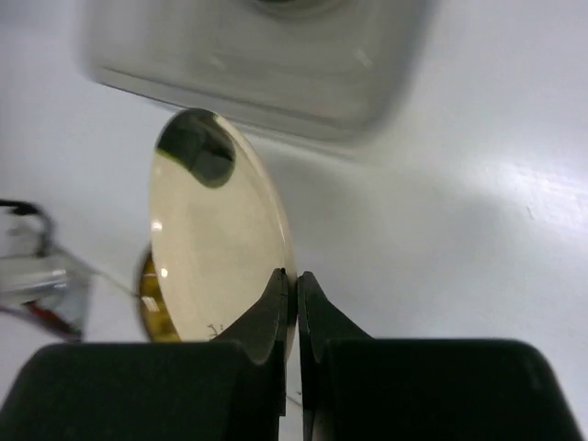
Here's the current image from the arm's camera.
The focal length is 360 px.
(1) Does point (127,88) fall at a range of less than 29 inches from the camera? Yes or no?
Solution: Yes
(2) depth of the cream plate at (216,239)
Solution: 7.9 inches
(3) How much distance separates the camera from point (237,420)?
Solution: 1.4 inches
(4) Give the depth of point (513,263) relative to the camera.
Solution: 9.8 inches
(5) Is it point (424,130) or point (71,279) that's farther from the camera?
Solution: Point (71,279)
